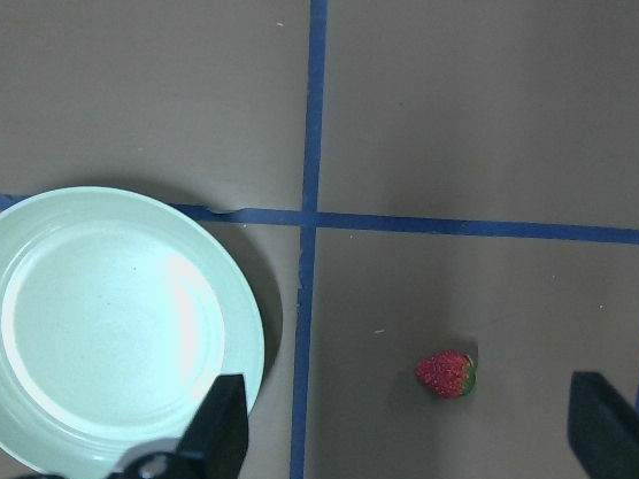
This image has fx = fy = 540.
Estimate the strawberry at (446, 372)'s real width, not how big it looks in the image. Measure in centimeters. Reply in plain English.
The strawberry at (446, 372) measures 3.3 cm across.
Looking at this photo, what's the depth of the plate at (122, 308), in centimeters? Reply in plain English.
Relative to the camera, the plate at (122, 308) sits at a depth of 34.2 cm.
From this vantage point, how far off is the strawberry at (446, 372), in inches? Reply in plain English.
Along the camera's viewing axis, the strawberry at (446, 372) is 14.0 in out.
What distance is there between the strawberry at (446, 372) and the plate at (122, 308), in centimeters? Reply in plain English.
As the crow flies, the strawberry at (446, 372) to the plate at (122, 308) is 21.3 cm.
